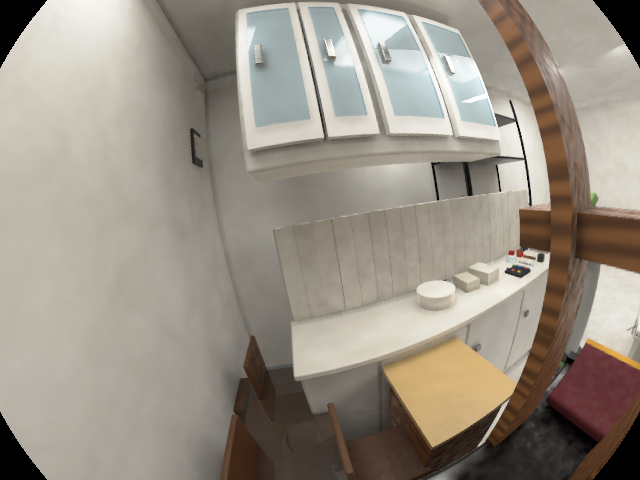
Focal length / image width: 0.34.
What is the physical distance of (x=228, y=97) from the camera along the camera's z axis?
1.693 meters

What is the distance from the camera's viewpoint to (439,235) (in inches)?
57.96

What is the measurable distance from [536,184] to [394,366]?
409.6 centimetres

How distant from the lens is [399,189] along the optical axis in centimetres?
204.9

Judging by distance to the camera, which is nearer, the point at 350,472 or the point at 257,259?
the point at 350,472

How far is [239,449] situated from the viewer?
21.85 inches

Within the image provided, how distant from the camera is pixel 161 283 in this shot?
82.4 centimetres

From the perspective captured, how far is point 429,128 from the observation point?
38.95 inches

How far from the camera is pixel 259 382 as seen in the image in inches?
45.78

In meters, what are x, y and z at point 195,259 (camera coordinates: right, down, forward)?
(-0.808, 0.127, 1.261)

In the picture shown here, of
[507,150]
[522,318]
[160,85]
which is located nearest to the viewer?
[160,85]

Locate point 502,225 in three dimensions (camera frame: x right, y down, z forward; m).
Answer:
(1.745, -0.139, 1.581)

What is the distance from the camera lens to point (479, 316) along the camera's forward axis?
0.990m

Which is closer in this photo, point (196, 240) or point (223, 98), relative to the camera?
point (196, 240)

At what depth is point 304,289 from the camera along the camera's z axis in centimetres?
137.4

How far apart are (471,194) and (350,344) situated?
1618 millimetres

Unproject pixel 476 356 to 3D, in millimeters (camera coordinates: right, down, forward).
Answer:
(790, 588, 796)

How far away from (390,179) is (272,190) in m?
1.136

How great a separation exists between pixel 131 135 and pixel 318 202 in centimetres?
155.9

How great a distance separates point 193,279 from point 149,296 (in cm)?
47.0

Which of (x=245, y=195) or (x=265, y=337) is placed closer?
(x=245, y=195)

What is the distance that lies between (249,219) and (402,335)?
5.032ft

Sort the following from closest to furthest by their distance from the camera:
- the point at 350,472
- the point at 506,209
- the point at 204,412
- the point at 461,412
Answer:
the point at 350,472 < the point at 461,412 < the point at 204,412 < the point at 506,209
